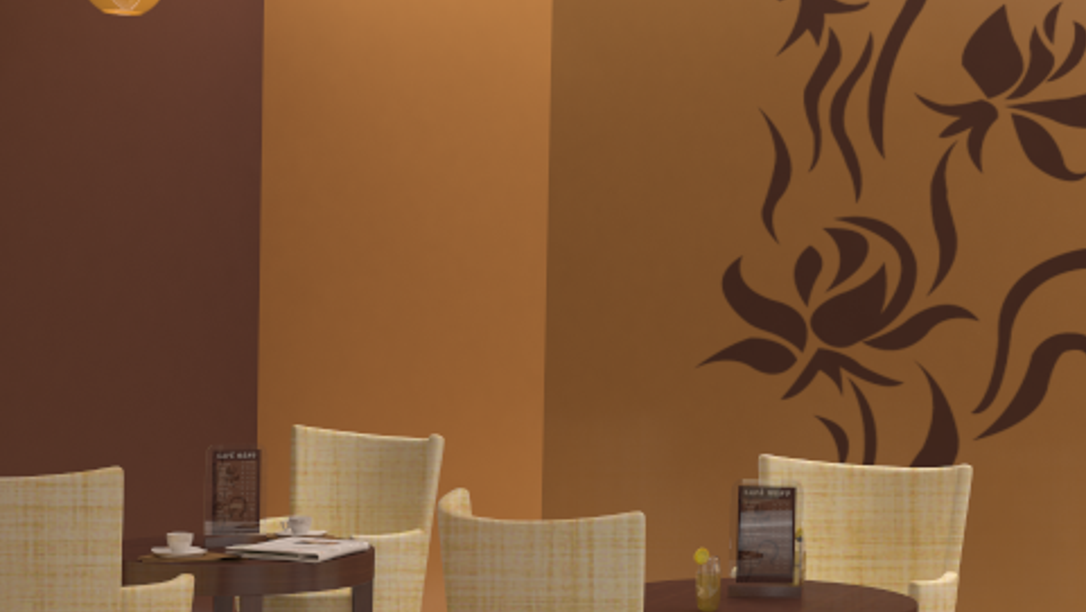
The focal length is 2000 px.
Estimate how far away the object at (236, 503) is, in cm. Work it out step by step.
Edge pixels: (233, 449), (232, 544)
Real size ≈ 31.2 cm
Size in the image = sqrt((233 - 232)^2 + (544 - 449)^2) = 95 px
Depth = focal length * real size / size in the image = 2000 * 31.2 / 95 = 656.8 cm
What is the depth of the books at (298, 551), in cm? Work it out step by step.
Edge pixels: (225, 550), (372, 548)
Real size ≈ 47.1 cm
Size in the image = sqrt((372 - 225)^2 + (550 - 548)^2) = 147 px
Depth = focal length * real size / size in the image = 2000 * 47.1 / 147 = 640.8 cm
